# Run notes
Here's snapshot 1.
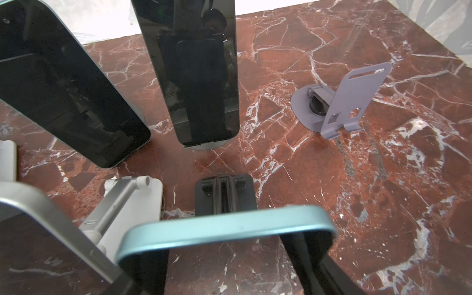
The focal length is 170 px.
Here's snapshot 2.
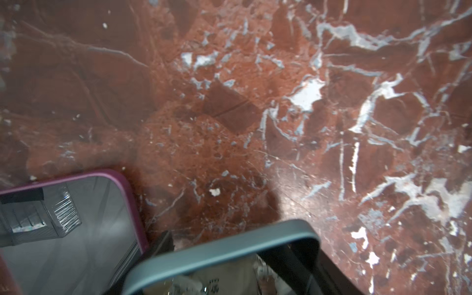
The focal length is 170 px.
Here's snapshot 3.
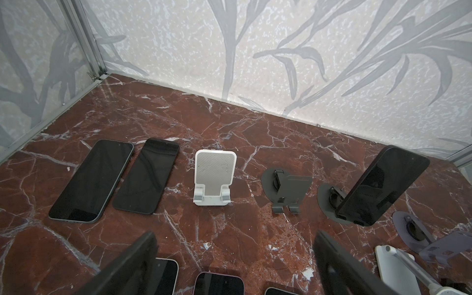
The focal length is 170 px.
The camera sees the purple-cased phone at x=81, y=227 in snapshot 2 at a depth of 0.093m.
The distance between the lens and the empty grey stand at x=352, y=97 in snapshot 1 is 0.190m.
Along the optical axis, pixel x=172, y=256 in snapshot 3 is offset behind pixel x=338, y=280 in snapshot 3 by 0.177m.
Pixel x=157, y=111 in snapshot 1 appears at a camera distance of 0.251m.
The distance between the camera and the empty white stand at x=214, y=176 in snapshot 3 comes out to 0.282m.
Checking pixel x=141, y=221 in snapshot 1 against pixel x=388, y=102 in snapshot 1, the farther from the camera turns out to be pixel x=388, y=102 in snapshot 1.
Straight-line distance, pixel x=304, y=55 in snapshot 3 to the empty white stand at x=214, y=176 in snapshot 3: 0.367m.
